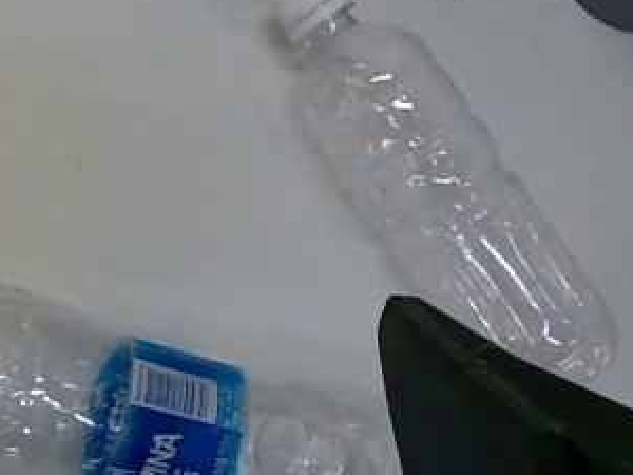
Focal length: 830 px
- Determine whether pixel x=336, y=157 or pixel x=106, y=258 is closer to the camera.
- The nearer one is pixel x=106, y=258.
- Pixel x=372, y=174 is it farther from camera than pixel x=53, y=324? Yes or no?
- yes
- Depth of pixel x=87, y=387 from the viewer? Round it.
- About 31 centimetres.
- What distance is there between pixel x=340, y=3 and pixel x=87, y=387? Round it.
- They're about 19 centimetres apart.
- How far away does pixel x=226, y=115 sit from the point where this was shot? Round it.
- It's about 37 centimetres away.
